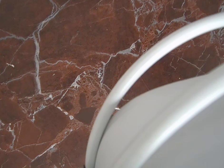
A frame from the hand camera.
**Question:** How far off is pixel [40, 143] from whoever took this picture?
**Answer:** 0.217 m, roughly.

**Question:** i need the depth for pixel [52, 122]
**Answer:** Estimated at 0.220 m.

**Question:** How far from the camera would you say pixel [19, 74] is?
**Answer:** The camera is 0.216 m from pixel [19, 74].

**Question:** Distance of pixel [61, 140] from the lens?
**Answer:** 0.221 m from the camera.

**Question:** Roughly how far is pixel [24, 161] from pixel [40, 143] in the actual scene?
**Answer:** Around 0.033 m.

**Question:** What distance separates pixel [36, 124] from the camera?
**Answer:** 0.217 m from the camera.

